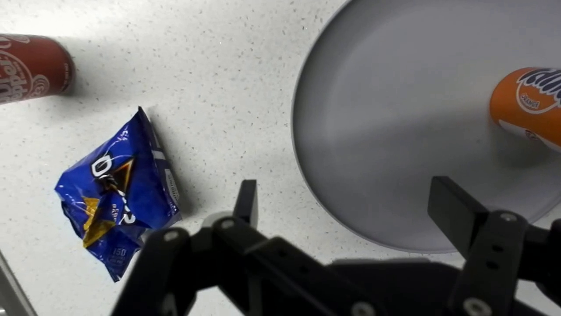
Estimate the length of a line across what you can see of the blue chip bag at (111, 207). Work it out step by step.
True size ≈ 12.2 cm
Endpoints: (79, 236), (166, 161)
Apparent size = √((166 - 79)² + (236 - 161)²) = 115 px
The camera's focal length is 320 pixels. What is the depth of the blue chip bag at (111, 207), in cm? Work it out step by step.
Distance = focal length × true size / apparent size = 320 × 12.2 / 115 = 33.9 cm
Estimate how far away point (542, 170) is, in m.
0.29
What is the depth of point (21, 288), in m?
0.42
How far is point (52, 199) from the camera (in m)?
0.37
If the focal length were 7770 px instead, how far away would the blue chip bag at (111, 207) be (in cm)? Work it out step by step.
Distance = focal length × true size / apparent size = 7770 × 12.2 / 115 = 824.3 cm
